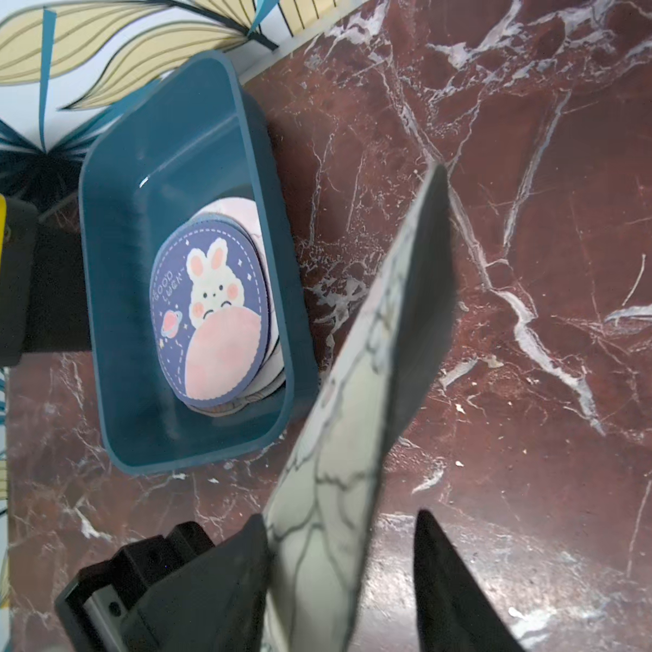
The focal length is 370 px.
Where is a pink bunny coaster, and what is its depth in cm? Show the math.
Location: (211, 313)
Edge pixels: (199, 219), (222, 403)
Span in pixels = √((222 − 199)² + (403 − 219)²) = 185 px
Physical span ≈ 18.0 cm
Depth = focal length × physical span ÷ span in pixels = 370 × 18.0 ÷ 185 = 36.0 cm
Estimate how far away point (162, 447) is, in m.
0.40
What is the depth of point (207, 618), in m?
0.06
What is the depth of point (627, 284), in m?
0.25
